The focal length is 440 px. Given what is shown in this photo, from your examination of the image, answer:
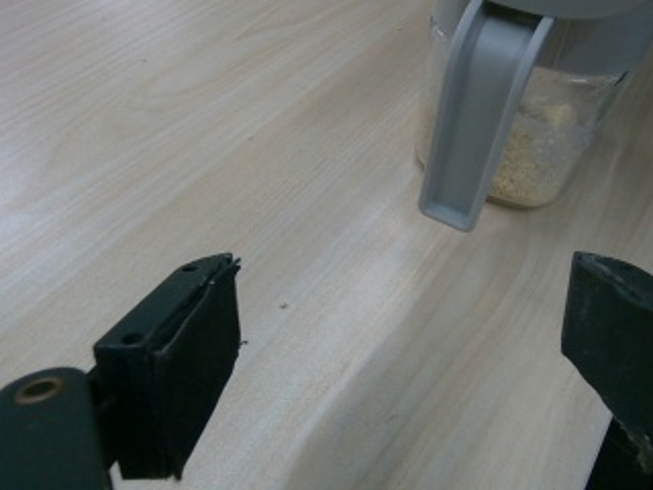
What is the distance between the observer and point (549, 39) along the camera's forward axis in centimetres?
12.2

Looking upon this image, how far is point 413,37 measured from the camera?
27.3cm

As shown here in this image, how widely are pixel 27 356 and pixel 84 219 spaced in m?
0.061

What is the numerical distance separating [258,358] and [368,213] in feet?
0.252

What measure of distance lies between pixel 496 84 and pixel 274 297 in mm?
108

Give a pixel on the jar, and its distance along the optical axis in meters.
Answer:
(535,133), 0.153 meters

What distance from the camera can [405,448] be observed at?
140 millimetres

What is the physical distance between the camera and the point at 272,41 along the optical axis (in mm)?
275

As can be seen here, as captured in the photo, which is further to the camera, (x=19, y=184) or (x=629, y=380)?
(x=19, y=184)

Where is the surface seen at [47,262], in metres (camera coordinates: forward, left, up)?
(0.190, 0.112, -0.007)

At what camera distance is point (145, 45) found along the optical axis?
0.278m

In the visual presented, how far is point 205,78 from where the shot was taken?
25.6cm

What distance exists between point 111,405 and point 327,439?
0.091 metres

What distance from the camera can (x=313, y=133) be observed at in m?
0.225

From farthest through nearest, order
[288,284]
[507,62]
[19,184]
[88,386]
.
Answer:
[19,184]
[288,284]
[507,62]
[88,386]

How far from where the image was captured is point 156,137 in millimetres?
229

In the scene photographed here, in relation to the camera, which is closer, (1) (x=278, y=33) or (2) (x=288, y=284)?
(2) (x=288, y=284)

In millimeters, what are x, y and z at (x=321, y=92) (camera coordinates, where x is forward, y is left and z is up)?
(244, 2, 83)
